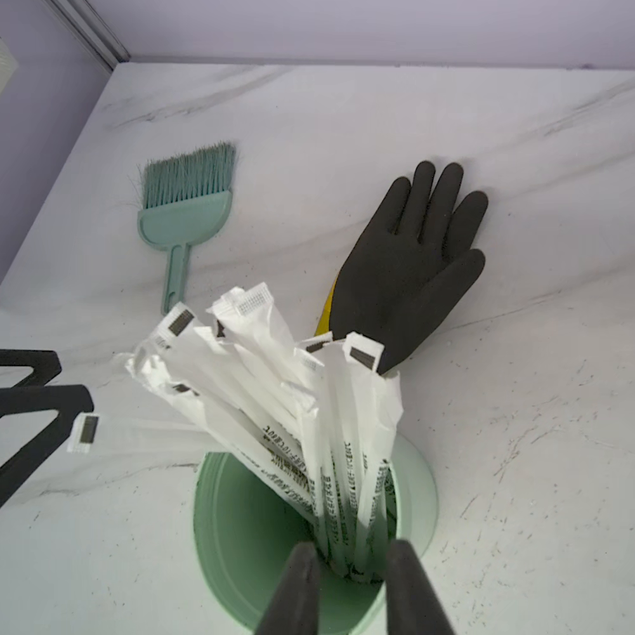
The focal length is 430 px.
### What's the left-right separation from the fingertips to the mint-green cup @ (247,528), in millimetres?
Just about 56 mm to the left.

### How far ahead of the fingertips is the mint-green cup @ (247,528), measured along the gripper's pointing direction, in millimetres?
Approximately 98 mm.

